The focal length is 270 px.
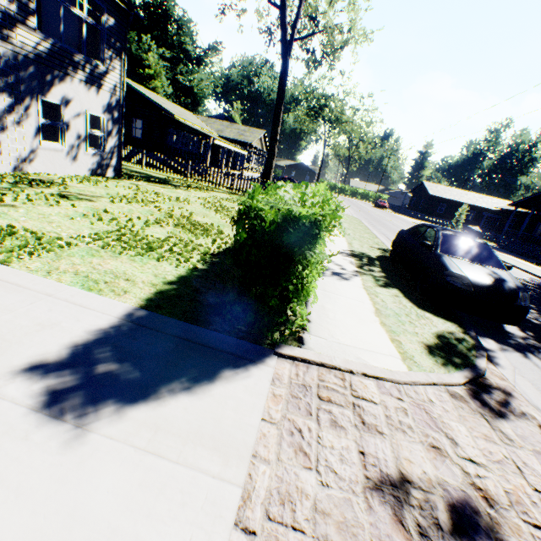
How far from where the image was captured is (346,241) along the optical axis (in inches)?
427

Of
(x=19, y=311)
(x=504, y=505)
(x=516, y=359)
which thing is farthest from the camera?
(x=516, y=359)

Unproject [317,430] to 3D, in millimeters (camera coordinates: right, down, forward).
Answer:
(409, 1397, 2359)

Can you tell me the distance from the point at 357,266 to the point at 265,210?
17.0 ft

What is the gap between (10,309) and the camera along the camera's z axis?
2895mm

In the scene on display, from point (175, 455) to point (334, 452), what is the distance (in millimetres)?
1236

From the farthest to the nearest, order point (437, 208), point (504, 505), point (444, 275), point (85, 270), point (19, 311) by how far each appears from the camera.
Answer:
point (437, 208)
point (444, 275)
point (85, 270)
point (19, 311)
point (504, 505)

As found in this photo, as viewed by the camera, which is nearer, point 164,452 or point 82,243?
point 164,452

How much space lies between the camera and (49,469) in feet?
5.46

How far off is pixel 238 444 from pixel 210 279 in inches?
121

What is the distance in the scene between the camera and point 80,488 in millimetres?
1614

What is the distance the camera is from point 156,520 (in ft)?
5.11

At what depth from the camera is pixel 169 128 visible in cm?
2459

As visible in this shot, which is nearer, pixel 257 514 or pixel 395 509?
pixel 257 514

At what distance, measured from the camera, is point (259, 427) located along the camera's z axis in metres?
2.29

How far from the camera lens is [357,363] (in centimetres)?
330

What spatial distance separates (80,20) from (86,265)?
11.8m

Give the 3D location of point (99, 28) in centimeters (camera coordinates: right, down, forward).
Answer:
(-665, -941, 1051)

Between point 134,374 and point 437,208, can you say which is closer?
point 134,374

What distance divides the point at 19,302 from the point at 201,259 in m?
2.89

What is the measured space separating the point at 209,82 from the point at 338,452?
6777cm

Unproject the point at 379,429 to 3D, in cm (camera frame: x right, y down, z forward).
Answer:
(100, 147, 249)

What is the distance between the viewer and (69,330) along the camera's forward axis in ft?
9.24
